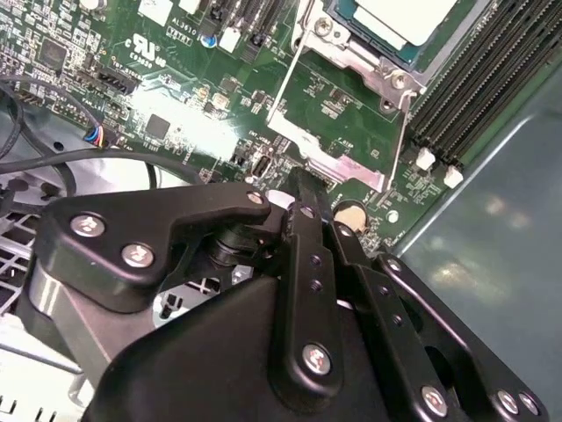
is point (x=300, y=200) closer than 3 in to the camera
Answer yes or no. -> no
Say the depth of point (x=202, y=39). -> That's 161 mm.
